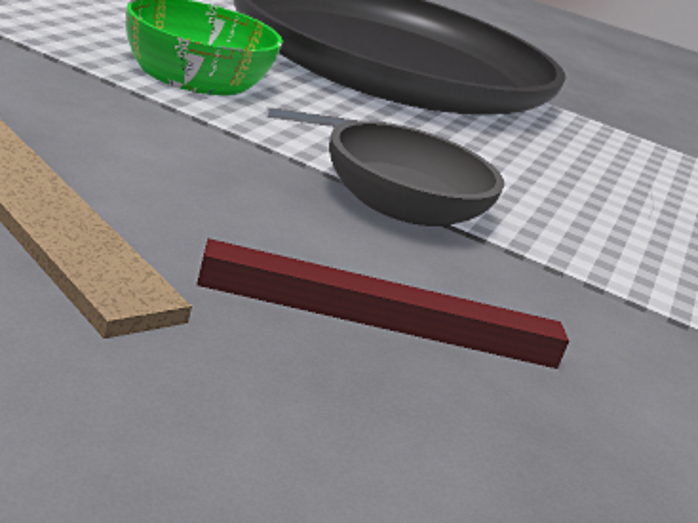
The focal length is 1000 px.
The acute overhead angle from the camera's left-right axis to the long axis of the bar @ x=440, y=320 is 2°.
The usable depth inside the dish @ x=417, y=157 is 1.3 cm.
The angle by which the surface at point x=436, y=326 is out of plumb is 0°.
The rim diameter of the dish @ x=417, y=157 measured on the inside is 5.7 cm.
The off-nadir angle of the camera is 64°.
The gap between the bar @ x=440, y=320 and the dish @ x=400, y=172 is 5.0 cm.
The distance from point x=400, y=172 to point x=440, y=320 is 10.7 cm.
